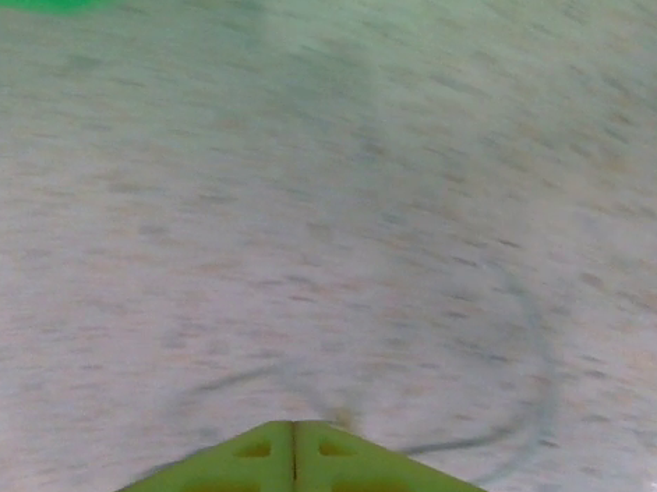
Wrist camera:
Operator: how far point x=76, y=322 from point x=175, y=354
Options: 4.0 cm | 10.3 cm | 6.4 cm | 2.5 cm
Robot: 4.0 cm
Operator: What's the distance to point x=76, y=322 from the camera position?
Options: 18.3 cm | 35.5 cm
Robot: 18.3 cm
Operator: Is the distance from the camera to point x=76, y=429 smaller than the distance from the camera to point x=564, y=225?
Options: Yes | No
Robot: No
Operator: camera to point x=175, y=340 distance pls
Options: 46.3 cm | 17.3 cm | 28.3 cm | 10.6 cm
Robot: 17.3 cm
Operator: I want to know how far point x=265, y=280 is from the camera.
Options: 16.4 cm | 8.3 cm
Robot: 16.4 cm
Operator: Compute the norm of the vector from point x=175, y=340 to point x=290, y=92.
Options: 15.8 cm | 8.6 cm
Robot: 8.6 cm
